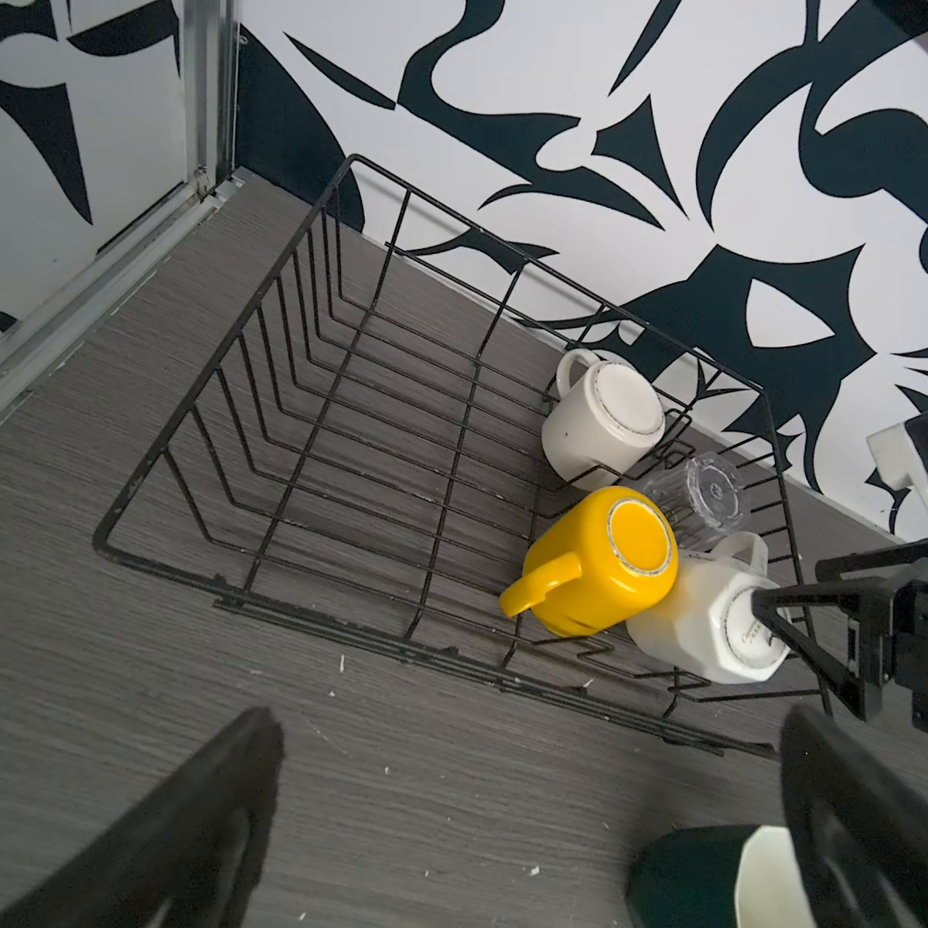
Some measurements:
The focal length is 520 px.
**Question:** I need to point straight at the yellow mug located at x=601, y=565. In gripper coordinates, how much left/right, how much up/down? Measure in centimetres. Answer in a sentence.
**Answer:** It's 5.0 cm to the right and 11.7 cm down in the gripper's frame.

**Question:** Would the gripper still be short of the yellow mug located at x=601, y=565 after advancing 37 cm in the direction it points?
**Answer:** No.

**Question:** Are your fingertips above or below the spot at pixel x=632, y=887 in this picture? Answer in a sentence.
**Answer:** The fingertips appear above the spot at pixel x=632, y=887 in the picture.

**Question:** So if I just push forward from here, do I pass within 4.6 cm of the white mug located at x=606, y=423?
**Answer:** No.

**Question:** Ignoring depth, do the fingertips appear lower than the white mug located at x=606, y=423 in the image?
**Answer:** Yes.

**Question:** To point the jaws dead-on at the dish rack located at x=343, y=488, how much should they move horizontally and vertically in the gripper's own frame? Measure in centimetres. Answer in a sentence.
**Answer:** The in-plane displacement from the gripper axis to the dish rack located at x=343, y=488 amounts to 13.3 cm to the left and 11.4 cm down.

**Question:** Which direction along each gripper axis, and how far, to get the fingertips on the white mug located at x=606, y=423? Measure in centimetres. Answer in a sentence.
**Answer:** The hand-frame displacement from the fingertips to the white mug located at x=606, y=423 is 7.0 cm to the right, 8.4 cm down and 31.7 cm forward.

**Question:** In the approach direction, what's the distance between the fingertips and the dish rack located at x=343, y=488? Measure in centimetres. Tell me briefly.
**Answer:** Estimated 27.3 cm.

